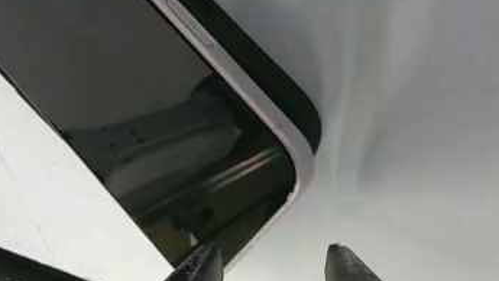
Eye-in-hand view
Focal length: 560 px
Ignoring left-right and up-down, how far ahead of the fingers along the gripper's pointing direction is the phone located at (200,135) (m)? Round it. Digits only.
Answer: 0.03
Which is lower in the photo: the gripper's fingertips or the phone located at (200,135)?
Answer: The gripper's fingertips
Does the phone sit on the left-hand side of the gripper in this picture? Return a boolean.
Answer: True
